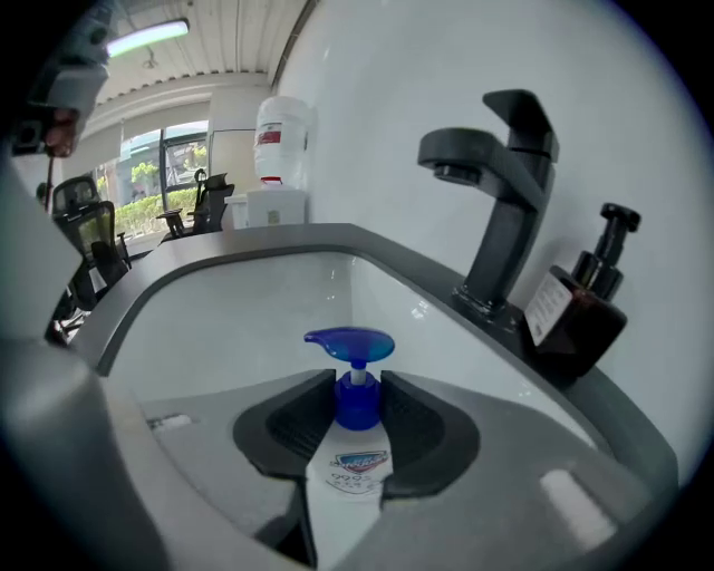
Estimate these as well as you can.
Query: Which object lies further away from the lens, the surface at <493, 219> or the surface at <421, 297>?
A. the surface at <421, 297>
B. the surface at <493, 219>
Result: A. the surface at <421, 297>
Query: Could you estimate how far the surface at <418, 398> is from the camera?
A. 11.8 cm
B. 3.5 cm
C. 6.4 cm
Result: C. 6.4 cm
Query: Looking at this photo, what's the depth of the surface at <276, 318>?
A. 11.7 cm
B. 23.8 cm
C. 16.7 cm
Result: B. 23.8 cm
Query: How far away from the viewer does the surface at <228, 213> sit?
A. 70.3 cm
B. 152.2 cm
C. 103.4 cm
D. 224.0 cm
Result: B. 152.2 cm
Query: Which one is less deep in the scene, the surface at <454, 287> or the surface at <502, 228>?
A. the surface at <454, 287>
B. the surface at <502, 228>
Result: B. the surface at <502, 228>
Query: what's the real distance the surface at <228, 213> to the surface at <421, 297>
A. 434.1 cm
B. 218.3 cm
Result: B. 218.3 cm
